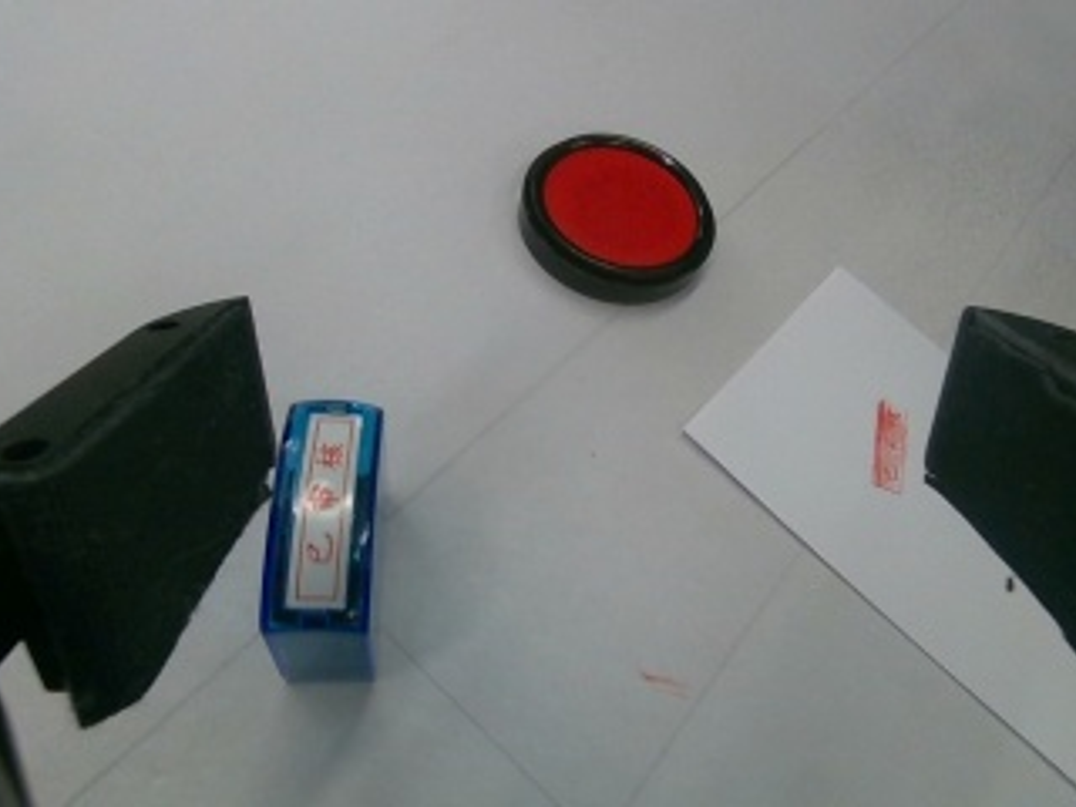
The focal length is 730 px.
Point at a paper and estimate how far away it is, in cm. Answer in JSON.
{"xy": [812, 428], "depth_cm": 23.8}
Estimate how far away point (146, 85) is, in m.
0.25
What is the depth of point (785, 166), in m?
0.30
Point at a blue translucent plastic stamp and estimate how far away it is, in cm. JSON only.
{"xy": [317, 606], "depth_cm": 13.1}
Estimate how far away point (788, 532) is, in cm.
21.7
